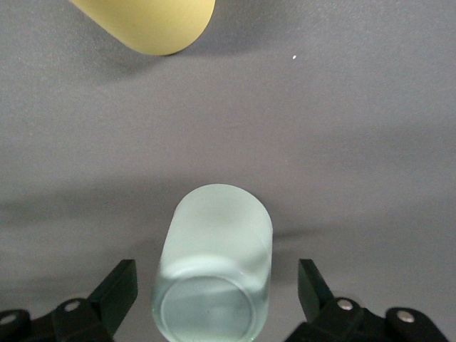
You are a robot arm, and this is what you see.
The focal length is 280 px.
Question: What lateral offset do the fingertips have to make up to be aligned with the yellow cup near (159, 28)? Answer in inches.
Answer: The sideways correction needed to align the end effector with the yellow cup near (159, 28) is 1.0 inches to the left.

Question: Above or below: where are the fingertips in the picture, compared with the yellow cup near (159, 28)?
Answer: The fingertips appear below the yellow cup near (159, 28) in the picture.

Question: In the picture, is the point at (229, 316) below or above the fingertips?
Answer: The point at (229, 316) appears below the fingertips in the picture.

